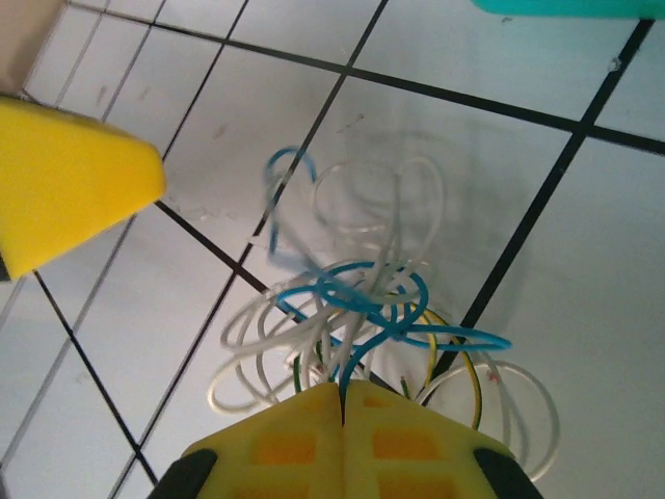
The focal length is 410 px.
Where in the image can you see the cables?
(364, 313)

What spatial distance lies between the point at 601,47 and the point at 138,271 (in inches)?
9.02

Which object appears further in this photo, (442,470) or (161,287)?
(161,287)

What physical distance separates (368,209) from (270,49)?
116 millimetres

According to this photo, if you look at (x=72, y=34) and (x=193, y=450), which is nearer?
(x=193, y=450)

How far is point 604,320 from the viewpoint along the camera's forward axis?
10.7cm

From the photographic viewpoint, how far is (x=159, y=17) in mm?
293

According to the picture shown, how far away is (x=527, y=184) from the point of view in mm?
126

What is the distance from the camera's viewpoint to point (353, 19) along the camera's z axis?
18.4 cm

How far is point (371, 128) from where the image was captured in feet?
0.539

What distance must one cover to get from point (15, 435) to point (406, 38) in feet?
1.056

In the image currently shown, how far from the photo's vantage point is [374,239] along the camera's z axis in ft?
0.494

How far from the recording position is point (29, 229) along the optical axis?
0.407 feet

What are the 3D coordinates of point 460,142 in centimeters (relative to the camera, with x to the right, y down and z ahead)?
(4.4, -3.8, 14.2)

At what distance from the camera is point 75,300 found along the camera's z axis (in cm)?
25.9

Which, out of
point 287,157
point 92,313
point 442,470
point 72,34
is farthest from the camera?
point 72,34

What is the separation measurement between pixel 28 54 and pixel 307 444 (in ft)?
1.950

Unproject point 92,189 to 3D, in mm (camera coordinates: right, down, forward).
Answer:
(-72, -19, 122)
